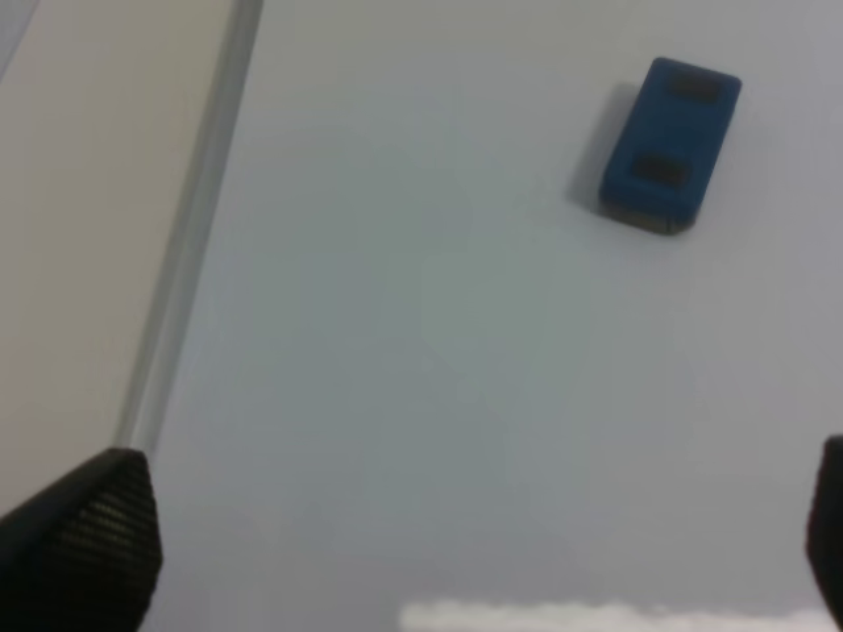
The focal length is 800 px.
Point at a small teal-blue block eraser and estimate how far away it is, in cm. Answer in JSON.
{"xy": [671, 144], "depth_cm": 44.7}
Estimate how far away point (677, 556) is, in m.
0.379
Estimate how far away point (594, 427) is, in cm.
40.7
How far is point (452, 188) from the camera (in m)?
0.472
